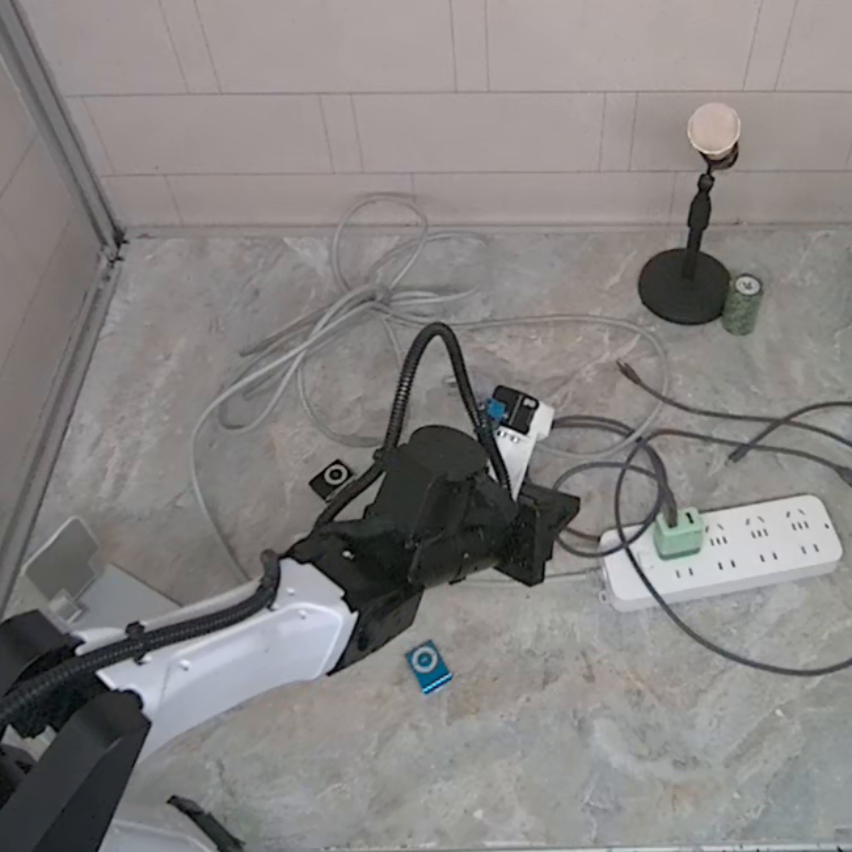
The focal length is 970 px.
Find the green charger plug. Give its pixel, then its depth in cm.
(679, 539), 88.0 cm
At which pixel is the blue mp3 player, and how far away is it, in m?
(429, 667), 0.854 m
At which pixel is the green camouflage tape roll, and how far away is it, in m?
(745, 294), 1.067 m
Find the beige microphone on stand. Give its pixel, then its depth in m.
(684, 287), 1.138 m
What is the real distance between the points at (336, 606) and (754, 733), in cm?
43.6
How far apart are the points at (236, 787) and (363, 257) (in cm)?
59.6
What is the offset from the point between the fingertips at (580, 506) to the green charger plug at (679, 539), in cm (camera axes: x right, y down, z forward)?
9.3, 4.0, 4.8
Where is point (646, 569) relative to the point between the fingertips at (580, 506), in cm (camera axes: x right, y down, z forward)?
6.5, 7.1, 6.3
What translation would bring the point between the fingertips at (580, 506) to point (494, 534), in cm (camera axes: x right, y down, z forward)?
-7.0, 0.0, -10.1
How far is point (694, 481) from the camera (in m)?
0.991
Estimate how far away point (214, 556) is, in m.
0.928
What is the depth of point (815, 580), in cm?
92.0
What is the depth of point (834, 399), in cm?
105.1
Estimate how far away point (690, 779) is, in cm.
80.8
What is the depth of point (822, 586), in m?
0.918
